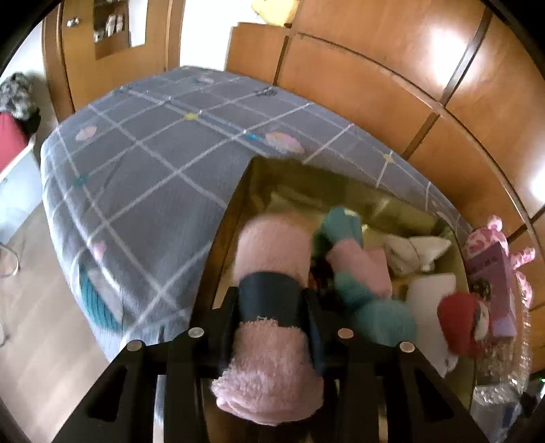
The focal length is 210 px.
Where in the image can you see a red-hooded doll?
(463, 320)

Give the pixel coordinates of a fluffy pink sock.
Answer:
(273, 245)

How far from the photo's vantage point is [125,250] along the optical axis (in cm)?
16.0

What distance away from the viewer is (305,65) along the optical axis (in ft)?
1.23

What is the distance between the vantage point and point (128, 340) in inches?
4.90

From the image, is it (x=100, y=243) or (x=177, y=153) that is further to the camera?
(x=177, y=153)

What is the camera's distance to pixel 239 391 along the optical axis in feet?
0.22

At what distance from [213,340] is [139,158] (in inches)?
10.16

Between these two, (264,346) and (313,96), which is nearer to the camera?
(264,346)

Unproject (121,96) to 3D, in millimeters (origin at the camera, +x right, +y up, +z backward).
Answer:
(-357, 338, -317)

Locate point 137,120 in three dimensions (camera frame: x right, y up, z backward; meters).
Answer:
(-0.232, 0.204, -0.268)

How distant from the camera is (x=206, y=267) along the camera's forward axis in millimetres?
124

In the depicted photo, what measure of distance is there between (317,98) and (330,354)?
1.752 ft

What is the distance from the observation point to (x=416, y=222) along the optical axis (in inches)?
8.46

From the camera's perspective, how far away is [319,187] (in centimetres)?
21.2

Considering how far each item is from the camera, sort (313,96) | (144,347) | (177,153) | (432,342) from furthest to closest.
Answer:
(313,96), (177,153), (432,342), (144,347)

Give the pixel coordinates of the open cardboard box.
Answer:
(238, 204)

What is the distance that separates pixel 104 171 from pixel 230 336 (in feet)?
0.88

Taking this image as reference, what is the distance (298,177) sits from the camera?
0.21 m

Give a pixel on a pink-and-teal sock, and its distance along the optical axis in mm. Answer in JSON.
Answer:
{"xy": [358, 269], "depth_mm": 148}

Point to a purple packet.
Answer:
(491, 273)

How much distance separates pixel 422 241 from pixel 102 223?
36.2 centimetres
